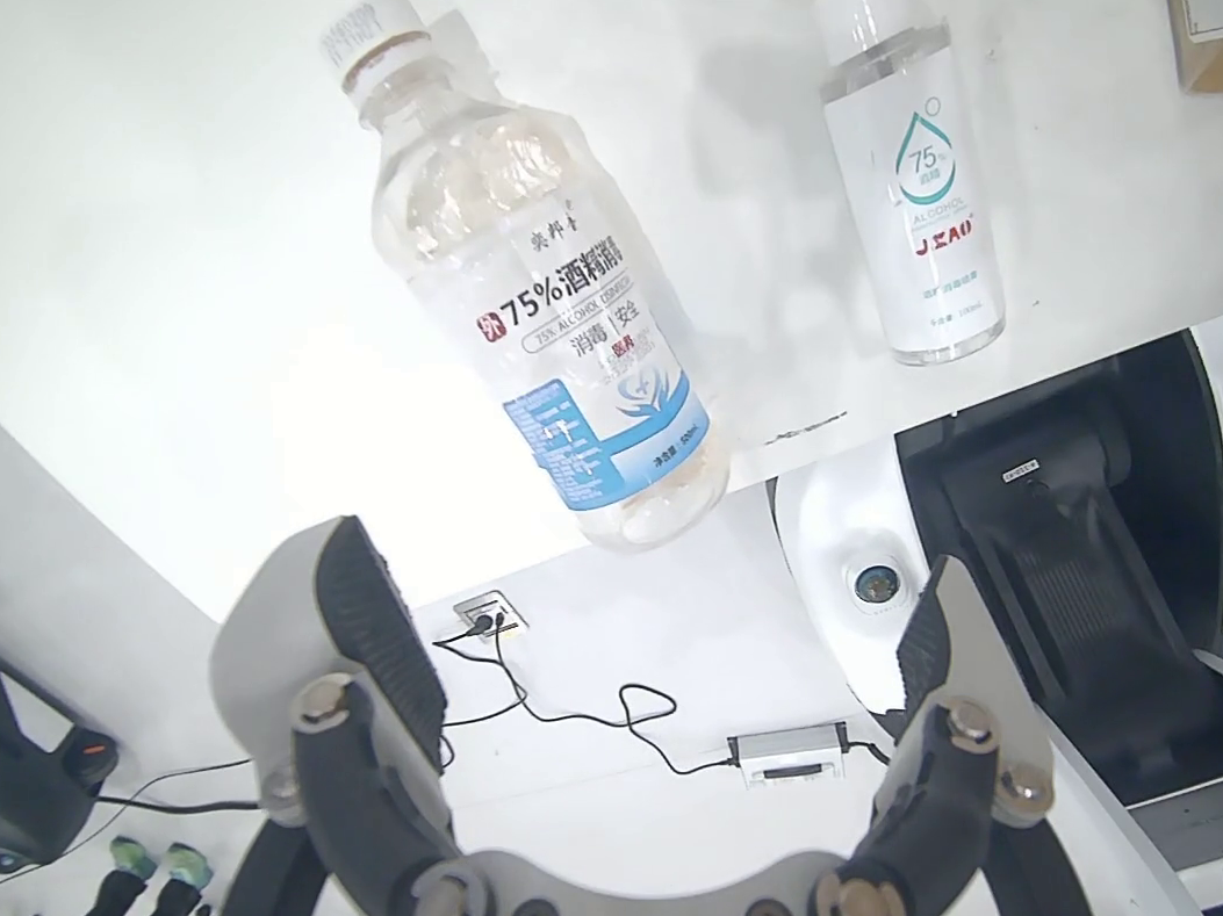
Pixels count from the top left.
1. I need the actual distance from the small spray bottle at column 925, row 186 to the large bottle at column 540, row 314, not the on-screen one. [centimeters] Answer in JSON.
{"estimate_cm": 12.0}
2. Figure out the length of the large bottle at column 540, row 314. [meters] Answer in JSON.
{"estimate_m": 0.183}
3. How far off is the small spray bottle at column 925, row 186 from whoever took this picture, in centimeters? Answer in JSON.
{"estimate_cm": 15.9}
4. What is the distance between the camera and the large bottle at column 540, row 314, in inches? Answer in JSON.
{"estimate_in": 6.4}
